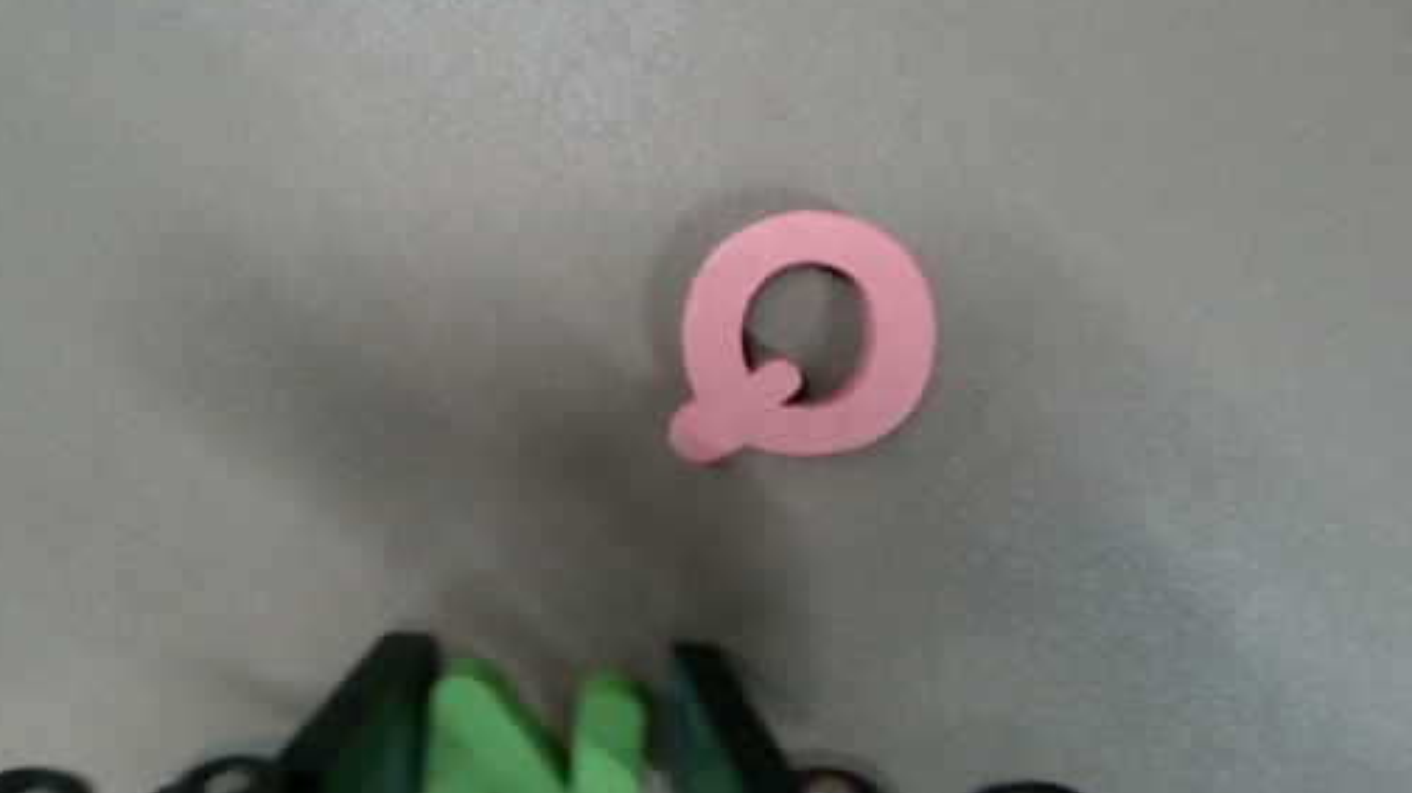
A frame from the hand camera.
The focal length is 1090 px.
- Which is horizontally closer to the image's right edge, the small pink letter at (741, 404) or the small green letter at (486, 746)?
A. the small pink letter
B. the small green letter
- A
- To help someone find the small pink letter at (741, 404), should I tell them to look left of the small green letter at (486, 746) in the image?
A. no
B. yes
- A
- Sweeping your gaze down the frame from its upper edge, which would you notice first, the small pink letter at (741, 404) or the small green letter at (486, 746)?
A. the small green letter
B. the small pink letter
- B
